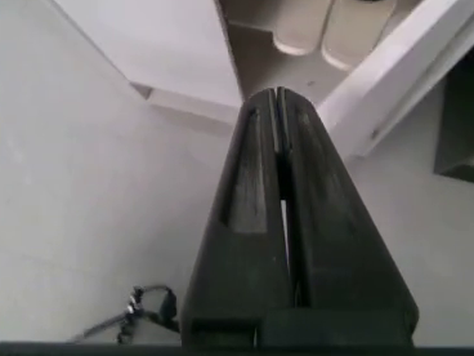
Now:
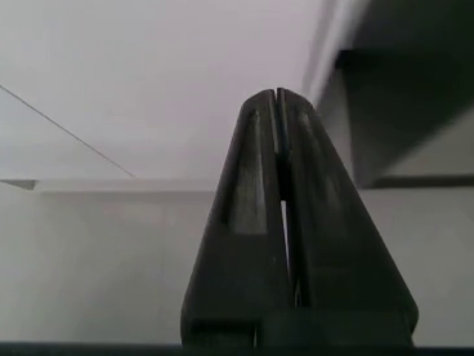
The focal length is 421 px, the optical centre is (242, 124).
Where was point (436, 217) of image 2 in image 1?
out of view
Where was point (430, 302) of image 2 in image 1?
out of view
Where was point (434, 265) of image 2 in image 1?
out of view
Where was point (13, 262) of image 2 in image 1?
[121, 155]
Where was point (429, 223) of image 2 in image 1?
out of view
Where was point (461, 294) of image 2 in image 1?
out of view
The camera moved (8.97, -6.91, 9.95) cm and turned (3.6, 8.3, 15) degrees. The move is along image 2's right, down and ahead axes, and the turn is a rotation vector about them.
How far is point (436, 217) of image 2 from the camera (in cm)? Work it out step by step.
Match in image 1: out of view, so can't triangulate
Depth by eye ≈ 98.0 cm
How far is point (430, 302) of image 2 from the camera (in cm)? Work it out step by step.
Match in image 1: out of view, so can't triangulate
Depth by eye ≈ 93.0 cm
